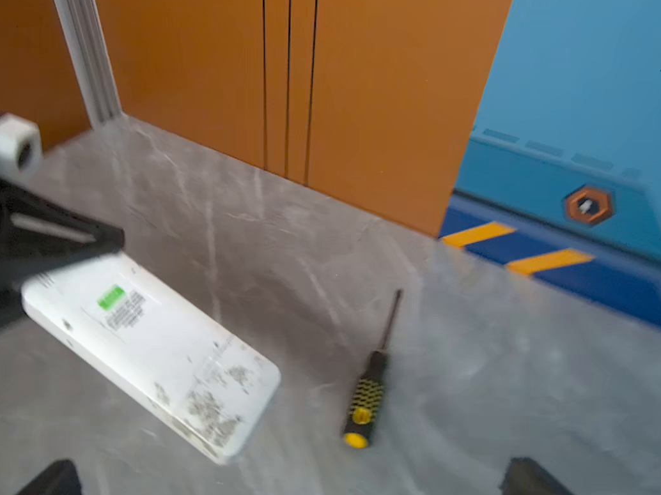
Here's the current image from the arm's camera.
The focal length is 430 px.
So if I just push forward from here, do I pass within 40 mm of the white rectangular plastic remote control? Write 1 for yes and 0 for no. Answer: 0
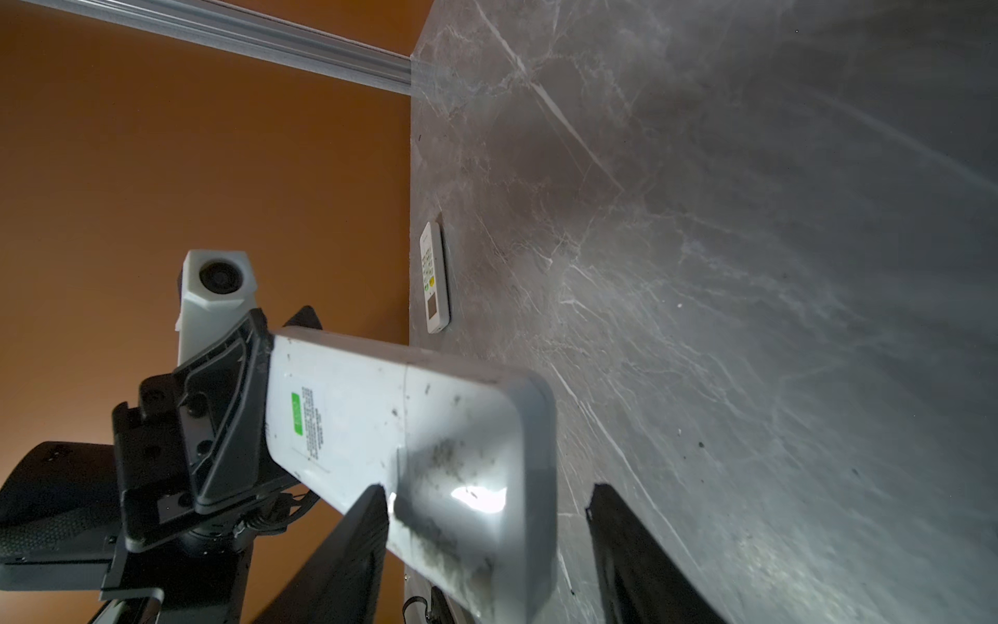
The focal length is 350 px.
So if I just push forward from here, do I pass within 20 mm of the white rectangular plastic remote control at 378,421? Write 1 for yes and 0 for no. Answer: 0
